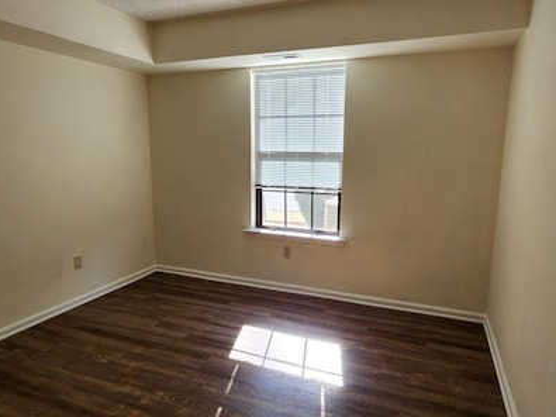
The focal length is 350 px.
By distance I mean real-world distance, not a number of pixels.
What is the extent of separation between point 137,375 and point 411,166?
2.51 meters

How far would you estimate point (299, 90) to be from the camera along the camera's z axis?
3215 millimetres

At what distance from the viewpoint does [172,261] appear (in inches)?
159

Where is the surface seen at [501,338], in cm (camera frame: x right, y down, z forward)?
(143, 83, 220)

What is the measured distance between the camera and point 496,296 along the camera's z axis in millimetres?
2488

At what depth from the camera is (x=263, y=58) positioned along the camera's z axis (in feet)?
9.66

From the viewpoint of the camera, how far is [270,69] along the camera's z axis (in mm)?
3259

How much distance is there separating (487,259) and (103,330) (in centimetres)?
309

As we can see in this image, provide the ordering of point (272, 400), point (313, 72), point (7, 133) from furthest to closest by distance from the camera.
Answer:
point (313, 72), point (7, 133), point (272, 400)

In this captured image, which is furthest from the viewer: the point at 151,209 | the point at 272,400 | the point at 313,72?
the point at 151,209

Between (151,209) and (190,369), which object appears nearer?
(190,369)

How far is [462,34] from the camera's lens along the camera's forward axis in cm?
226

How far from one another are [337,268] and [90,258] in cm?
231

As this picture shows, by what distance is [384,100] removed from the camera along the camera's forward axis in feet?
9.46

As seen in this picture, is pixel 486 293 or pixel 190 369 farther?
pixel 486 293

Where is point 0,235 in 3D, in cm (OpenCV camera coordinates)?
(-202, 20, 263)

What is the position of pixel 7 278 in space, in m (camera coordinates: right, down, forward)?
(-2.02, 0.52, 2.70)

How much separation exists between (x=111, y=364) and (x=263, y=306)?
1.28 m

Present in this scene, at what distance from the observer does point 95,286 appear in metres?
3.40

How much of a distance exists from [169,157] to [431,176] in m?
2.62

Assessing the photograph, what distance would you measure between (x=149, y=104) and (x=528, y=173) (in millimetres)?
3447

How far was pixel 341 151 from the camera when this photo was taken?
3.14m

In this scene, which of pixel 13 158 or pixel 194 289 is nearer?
pixel 13 158
